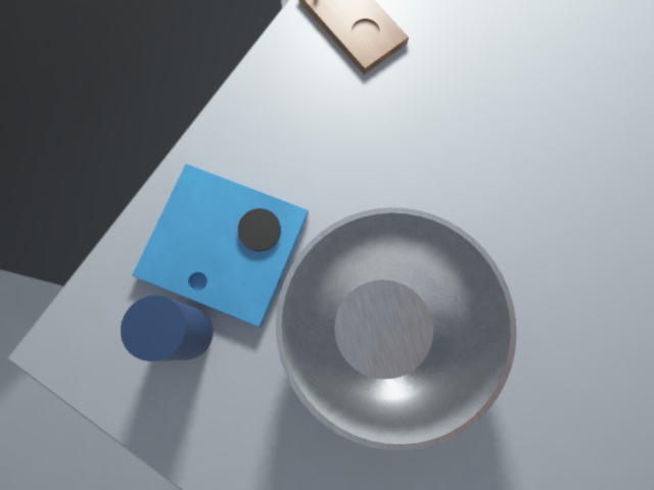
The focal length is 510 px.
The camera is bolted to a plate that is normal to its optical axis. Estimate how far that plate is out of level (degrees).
12
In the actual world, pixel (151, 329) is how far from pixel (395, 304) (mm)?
207
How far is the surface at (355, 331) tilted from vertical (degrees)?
90
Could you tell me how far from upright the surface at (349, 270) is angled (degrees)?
47
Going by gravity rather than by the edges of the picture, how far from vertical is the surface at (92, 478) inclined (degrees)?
90
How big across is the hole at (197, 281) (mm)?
17
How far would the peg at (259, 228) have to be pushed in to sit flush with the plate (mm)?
6
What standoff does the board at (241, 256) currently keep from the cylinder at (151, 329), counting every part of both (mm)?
5
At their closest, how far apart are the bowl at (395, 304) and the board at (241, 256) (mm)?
31
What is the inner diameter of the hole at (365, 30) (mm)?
28
